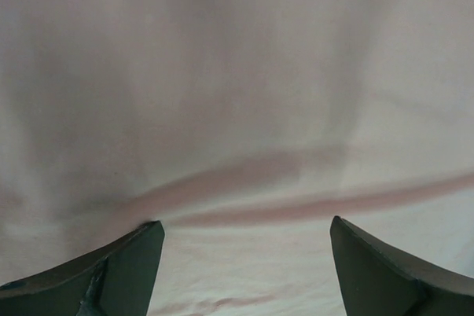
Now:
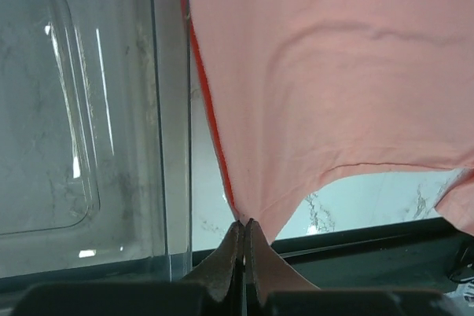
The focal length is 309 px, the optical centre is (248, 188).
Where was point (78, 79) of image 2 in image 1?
out of view
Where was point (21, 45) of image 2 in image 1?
out of view
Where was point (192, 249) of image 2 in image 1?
out of view
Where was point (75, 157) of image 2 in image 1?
out of view
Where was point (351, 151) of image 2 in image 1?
out of view
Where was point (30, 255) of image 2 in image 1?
out of view
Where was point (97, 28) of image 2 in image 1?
out of view
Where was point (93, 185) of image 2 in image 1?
out of view
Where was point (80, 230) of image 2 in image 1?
out of view
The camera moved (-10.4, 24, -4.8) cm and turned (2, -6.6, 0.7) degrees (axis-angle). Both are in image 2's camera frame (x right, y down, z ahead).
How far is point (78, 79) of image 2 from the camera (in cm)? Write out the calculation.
Match in image 1: out of view, so can't triangulate
Depth ≈ 20.6 cm
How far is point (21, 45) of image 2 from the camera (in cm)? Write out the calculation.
Match in image 1: out of view, so can't triangulate
Depth ≈ 18.8 cm
